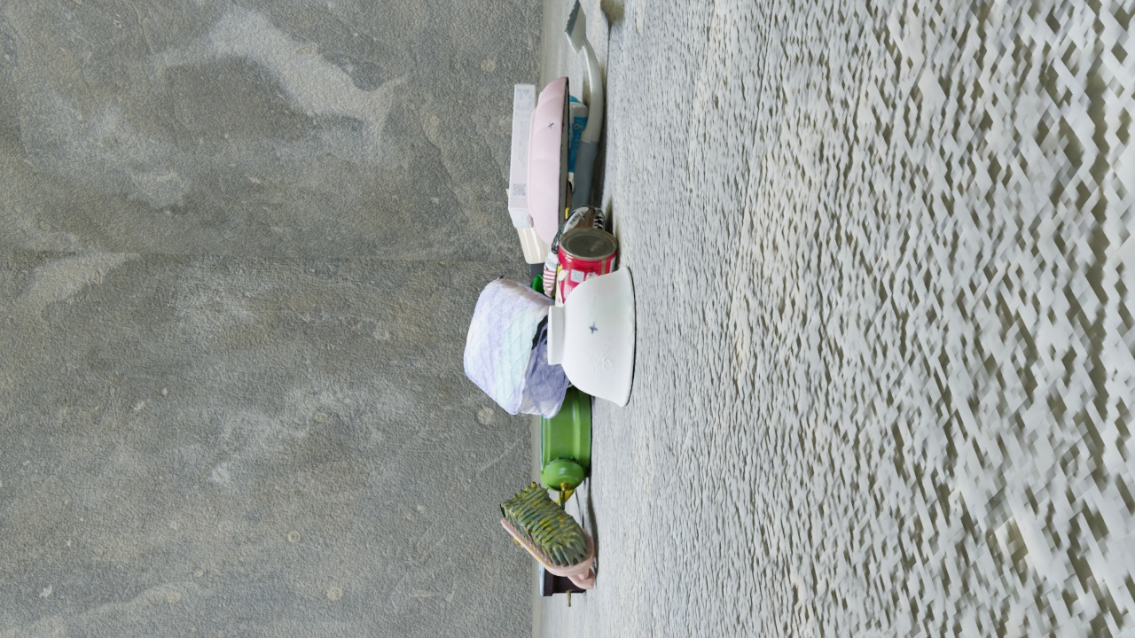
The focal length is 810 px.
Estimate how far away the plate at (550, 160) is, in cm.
92.9
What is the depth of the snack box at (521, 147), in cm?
99.3
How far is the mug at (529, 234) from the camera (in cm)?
110.4
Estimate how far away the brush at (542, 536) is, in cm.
90.6
